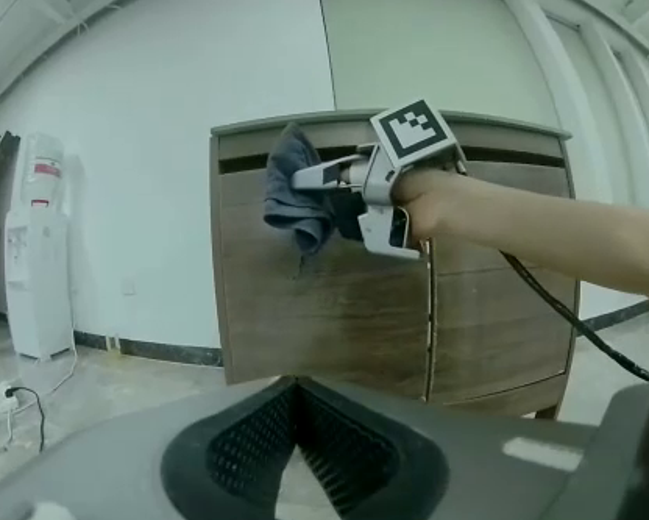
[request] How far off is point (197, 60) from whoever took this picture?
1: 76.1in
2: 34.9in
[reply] 2
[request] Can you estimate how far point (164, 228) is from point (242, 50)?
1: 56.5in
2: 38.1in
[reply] 2
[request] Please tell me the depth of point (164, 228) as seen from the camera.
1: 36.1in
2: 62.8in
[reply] 1
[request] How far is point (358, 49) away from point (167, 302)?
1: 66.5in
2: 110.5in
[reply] 1
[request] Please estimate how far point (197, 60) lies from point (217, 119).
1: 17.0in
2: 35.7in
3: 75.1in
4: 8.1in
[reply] 1
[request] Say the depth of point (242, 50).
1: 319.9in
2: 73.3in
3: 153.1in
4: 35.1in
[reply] 4
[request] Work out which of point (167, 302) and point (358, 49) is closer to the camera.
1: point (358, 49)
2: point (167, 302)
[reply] 2
